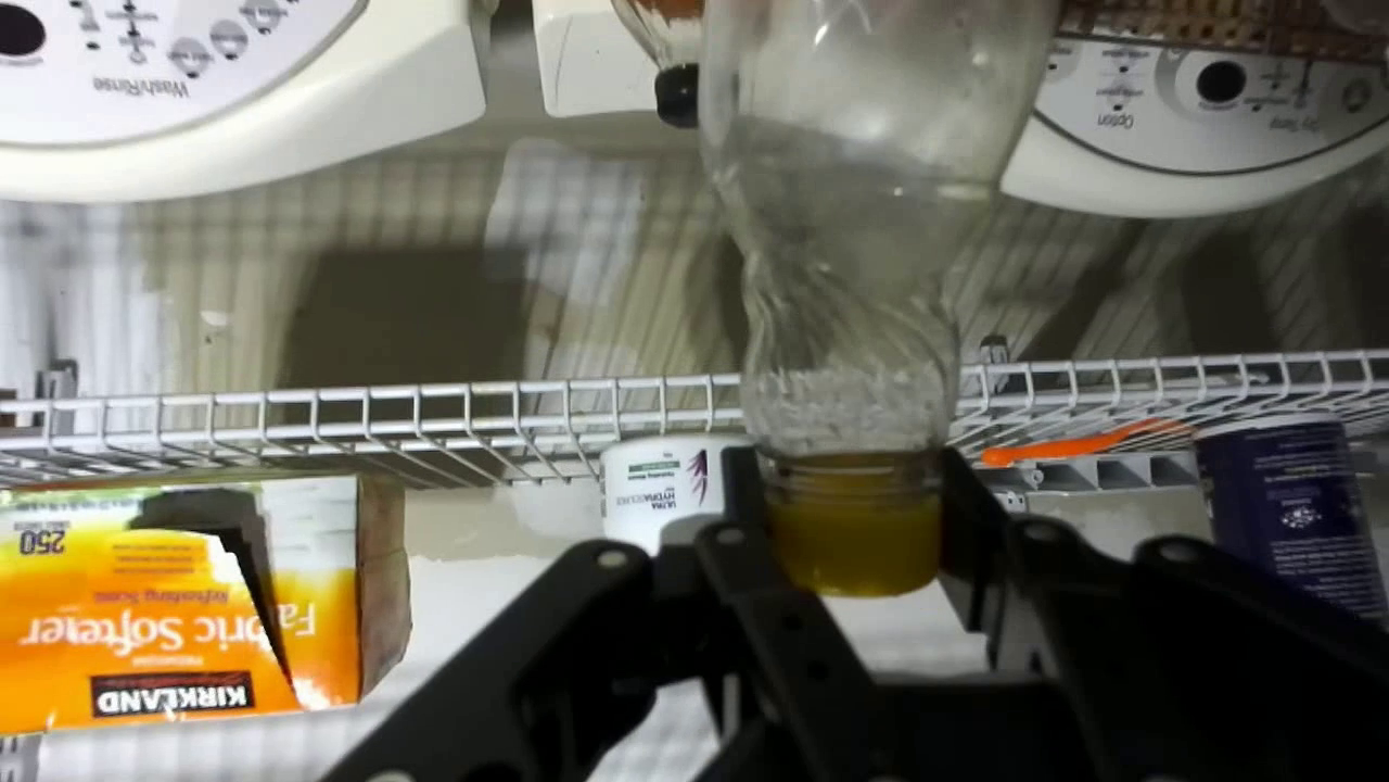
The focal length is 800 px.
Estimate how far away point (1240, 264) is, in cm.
74.9
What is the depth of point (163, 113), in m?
0.44
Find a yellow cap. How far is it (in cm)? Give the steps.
Position in the image: (856, 532)
Edges: (851, 454), (854, 596)
Span in the image = √((854 − 851)² + (596 − 454)²) = 142 px
True span ≈ 2.7 cm
Distance from the camera = focal length × true span ÷ span in the image = 800 × 2.7 ÷ 142 = 15.2 cm
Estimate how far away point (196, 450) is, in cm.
42.5
